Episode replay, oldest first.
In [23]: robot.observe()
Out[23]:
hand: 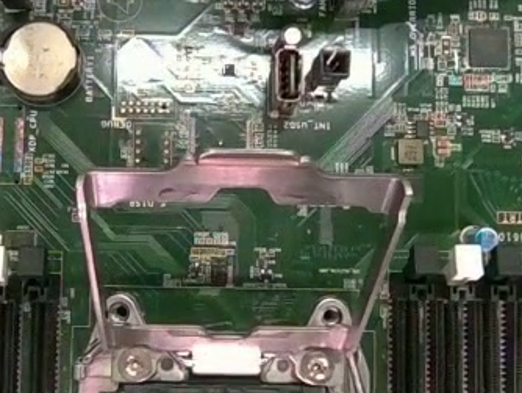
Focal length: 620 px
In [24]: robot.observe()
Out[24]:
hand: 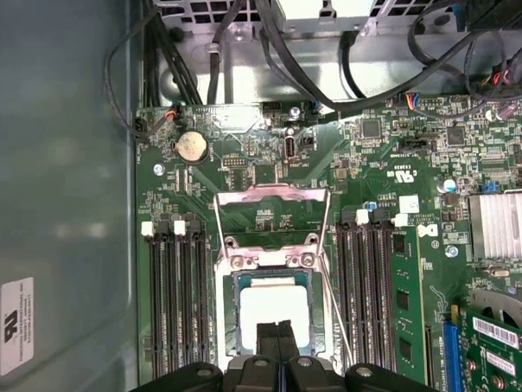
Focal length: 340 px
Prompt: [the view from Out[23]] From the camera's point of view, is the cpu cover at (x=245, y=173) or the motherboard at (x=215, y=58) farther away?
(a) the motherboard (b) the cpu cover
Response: a

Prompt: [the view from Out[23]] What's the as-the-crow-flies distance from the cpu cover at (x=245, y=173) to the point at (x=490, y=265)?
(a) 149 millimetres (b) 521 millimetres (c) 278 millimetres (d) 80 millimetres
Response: d

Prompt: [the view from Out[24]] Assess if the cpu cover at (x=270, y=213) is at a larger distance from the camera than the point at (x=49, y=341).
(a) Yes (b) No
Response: a

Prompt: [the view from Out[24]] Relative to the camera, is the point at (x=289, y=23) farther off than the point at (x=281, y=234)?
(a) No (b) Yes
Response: a

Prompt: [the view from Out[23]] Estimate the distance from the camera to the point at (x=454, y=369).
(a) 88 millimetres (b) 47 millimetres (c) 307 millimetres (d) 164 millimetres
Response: d

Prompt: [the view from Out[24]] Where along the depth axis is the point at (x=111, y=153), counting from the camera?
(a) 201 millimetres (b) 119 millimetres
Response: a

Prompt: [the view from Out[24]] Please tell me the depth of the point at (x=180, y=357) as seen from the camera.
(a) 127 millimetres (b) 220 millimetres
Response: b

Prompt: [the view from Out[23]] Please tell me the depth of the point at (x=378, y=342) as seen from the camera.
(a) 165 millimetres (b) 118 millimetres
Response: a

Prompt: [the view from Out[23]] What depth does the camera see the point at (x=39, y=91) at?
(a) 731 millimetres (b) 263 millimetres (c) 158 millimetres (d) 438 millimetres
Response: c

